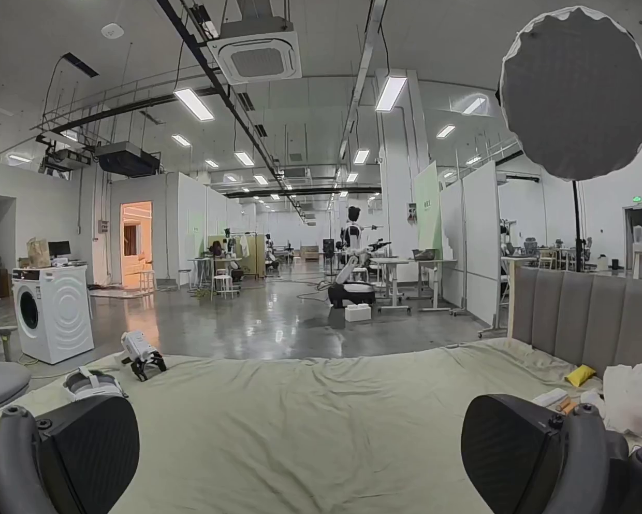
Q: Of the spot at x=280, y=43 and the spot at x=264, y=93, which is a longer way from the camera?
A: the spot at x=264, y=93
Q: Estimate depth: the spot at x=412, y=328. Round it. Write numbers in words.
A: three hundred twenty-six centimetres
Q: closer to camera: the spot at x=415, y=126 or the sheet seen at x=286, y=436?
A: the sheet seen at x=286, y=436
